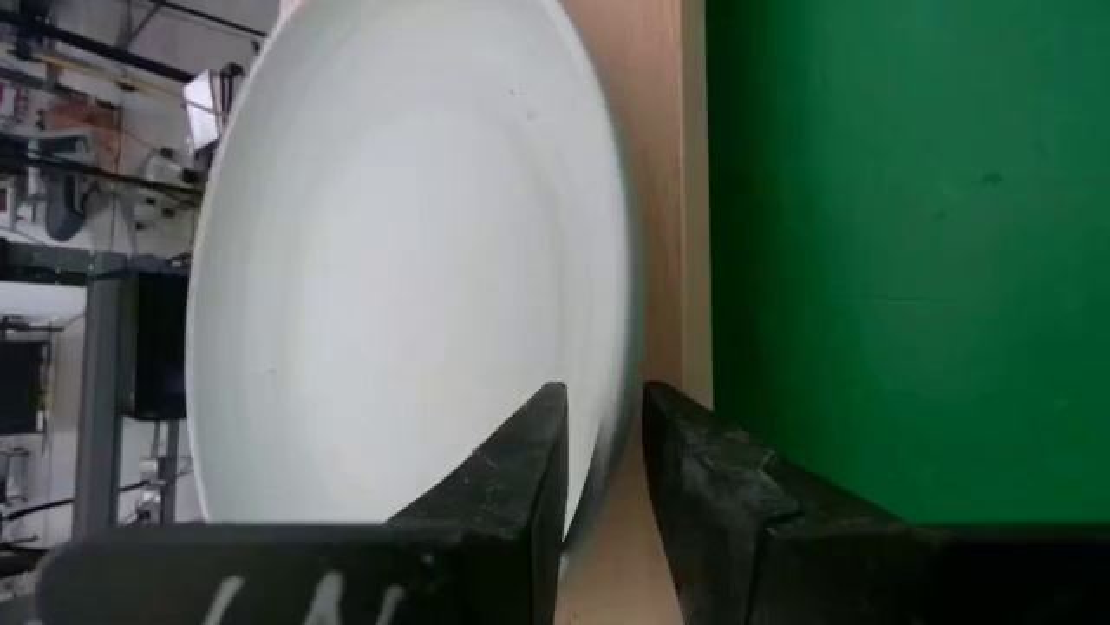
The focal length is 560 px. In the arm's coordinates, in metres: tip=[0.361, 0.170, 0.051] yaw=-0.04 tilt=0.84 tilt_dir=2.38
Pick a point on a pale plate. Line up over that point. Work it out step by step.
Pale plate: at (413, 268)
Spot straight below the gripper: (611, 416)
Error right in the picture ≈ -0.081 m
Error up in the picture ≈ 0.046 m
Picture right, in the arm's axes = (cos(yaw), sin(yaw)) = (cos(-0.04), sin(-0.04)) = (0.999, -0.040)
Picture up, in the arm's axes = (-sin(yaw), cos(yaw)) = (0.040, 0.999)
Move = error right × picture right + error up × picture up = -0.081 × (0.999, -0.040) + 0.046 × (0.040, 0.999) = (-0.079, 0.049) m
Target = tip + move = (0.361, 0.170) + (-0.079, 0.049) = (0.282, 0.219) m
Length of the move = √((-0.079)² + 0.049²) = 0.093 m
Lined up already (within 0.02 m)? 0.093 ≥ 0.02, so no
